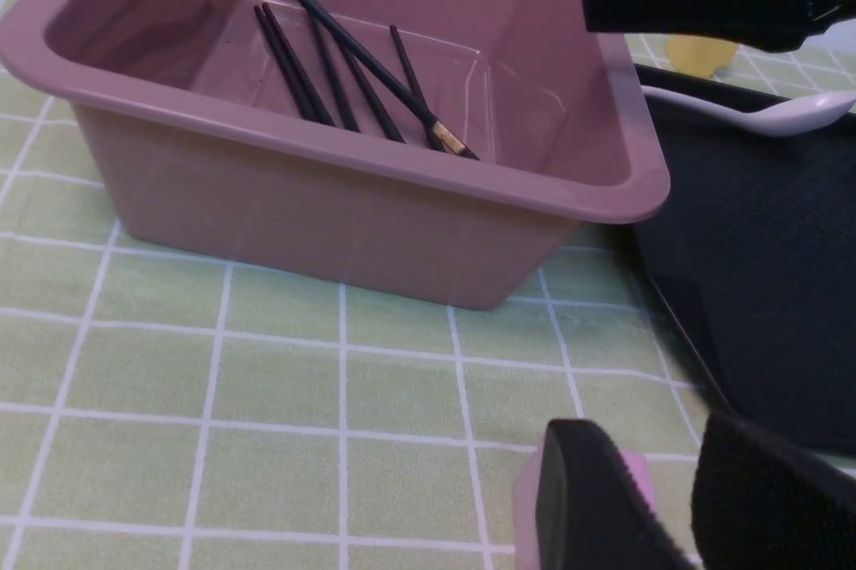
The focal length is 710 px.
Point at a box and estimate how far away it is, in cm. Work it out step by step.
Position in the image: (338, 207)
Edge pixels: (91, 154), (663, 154)
Size in the image = 663 - 91 = 572 px
Real size ≈ 19.8 cm
Depth = focal length * real size / size in the image = 710 * 19.8 / 572 = 24.6 cm
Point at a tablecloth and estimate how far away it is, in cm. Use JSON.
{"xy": [140, 380], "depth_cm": 24.8}
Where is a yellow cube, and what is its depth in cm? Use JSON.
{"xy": [699, 54], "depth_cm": 50.8}
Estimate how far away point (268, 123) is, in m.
0.213
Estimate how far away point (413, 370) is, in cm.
27.9
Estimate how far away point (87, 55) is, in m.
0.256
